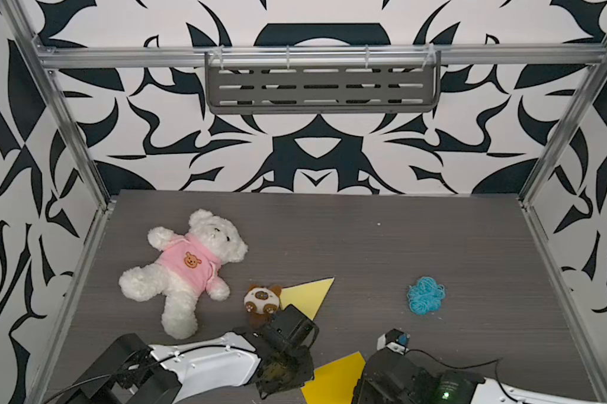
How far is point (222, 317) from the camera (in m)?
0.986
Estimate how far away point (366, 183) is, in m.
1.242
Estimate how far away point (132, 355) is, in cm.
48.4
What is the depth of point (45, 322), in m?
1.009
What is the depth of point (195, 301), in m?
0.972
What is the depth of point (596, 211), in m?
1.005
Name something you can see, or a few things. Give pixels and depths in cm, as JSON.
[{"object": "turquoise yarn ball", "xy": [424, 297], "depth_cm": 99.9}]
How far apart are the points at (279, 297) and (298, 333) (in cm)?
26.7
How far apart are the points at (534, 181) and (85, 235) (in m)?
1.213
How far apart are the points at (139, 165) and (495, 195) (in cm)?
97.8
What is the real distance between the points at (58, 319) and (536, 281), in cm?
113.1
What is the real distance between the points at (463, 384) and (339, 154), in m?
0.705
